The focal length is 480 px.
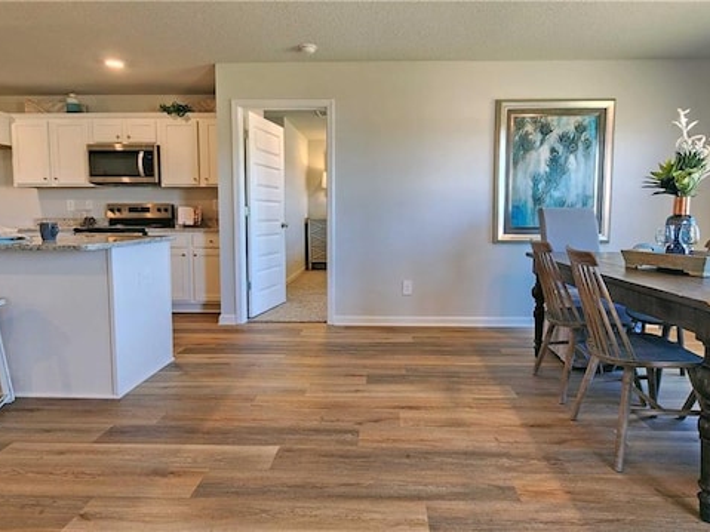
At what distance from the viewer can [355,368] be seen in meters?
3.16

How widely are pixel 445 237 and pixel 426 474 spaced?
2704mm

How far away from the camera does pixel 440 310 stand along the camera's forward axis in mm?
4346

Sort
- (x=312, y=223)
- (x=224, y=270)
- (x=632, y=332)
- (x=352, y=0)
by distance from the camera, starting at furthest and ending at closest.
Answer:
1. (x=312, y=223)
2. (x=224, y=270)
3. (x=352, y=0)
4. (x=632, y=332)

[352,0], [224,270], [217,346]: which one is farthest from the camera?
[224,270]

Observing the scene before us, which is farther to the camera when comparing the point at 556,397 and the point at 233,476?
the point at 556,397

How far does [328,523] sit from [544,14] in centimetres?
317

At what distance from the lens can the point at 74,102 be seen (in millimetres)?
5088

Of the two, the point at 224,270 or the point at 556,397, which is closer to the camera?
the point at 556,397

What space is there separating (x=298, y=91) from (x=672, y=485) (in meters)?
3.82

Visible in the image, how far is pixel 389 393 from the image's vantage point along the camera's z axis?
2.70 metres

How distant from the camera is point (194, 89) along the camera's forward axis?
16.8 ft

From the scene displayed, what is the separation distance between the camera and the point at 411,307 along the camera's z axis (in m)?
4.37

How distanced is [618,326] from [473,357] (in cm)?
155

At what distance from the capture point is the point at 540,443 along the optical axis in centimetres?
207

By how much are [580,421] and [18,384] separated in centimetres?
293

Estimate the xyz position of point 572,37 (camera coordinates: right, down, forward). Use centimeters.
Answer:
(161, -168, 348)

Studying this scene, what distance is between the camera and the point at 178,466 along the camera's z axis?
196 cm

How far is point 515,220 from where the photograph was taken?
13.8ft

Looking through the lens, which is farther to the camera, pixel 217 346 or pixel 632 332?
pixel 217 346

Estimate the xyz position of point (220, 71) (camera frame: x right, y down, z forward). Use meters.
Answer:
(-1.16, -1.69, 4.28)

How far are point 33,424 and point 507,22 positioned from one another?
361 centimetres

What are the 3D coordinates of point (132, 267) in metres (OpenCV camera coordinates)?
(-1.27, 0.01, 2.85)
